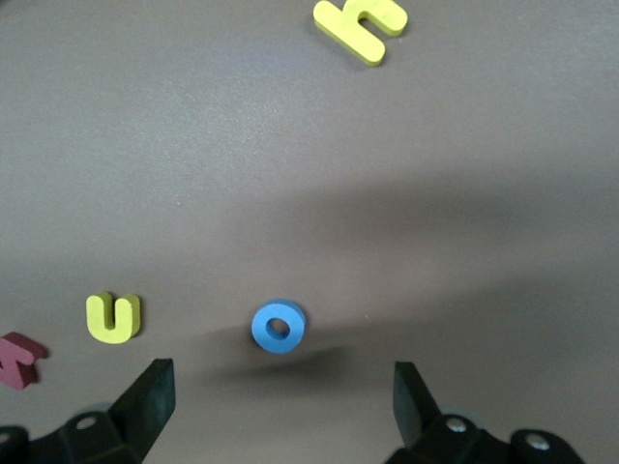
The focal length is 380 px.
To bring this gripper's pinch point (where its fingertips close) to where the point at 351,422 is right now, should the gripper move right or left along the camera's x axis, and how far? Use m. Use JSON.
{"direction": "right", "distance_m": 0.031}

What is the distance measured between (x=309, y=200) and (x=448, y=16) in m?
0.10

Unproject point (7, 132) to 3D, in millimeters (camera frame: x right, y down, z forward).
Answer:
(-145, -48, 176)

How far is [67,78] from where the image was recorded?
0.17 meters

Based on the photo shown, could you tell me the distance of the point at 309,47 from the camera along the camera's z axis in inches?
6.32

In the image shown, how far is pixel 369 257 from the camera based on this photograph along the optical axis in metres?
0.17

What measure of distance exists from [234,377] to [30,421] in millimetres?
119

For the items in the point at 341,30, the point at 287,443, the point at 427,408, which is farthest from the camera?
the point at 287,443

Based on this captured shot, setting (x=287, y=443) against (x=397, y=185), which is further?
(x=287, y=443)

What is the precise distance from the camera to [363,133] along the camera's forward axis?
0.17 meters

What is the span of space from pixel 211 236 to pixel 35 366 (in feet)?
0.40

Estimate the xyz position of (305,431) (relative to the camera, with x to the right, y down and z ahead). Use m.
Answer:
(-0.004, 0.102, 0.192)

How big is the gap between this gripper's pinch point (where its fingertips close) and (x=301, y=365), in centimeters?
2.4

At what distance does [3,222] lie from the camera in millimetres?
184

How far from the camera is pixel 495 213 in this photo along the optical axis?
0.17 metres

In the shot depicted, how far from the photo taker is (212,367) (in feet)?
0.62

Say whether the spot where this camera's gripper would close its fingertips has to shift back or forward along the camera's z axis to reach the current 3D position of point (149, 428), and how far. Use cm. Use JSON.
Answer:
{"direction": "back", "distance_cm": 3.8}

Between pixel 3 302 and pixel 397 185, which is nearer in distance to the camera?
pixel 397 185

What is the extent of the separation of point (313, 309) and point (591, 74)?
15.6 cm

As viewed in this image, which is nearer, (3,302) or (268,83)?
(268,83)

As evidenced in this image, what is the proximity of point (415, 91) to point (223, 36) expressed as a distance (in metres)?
0.09

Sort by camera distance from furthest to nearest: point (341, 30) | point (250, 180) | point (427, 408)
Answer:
point (250, 180), point (341, 30), point (427, 408)

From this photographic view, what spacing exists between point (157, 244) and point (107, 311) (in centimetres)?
4.1

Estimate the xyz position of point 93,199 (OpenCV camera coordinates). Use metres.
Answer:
(-0.105, -0.016, 0.179)

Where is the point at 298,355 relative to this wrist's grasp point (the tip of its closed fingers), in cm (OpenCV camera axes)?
(0.4, 0.1, 2.1)

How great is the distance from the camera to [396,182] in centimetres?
16.7

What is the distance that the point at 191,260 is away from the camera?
0.18 m
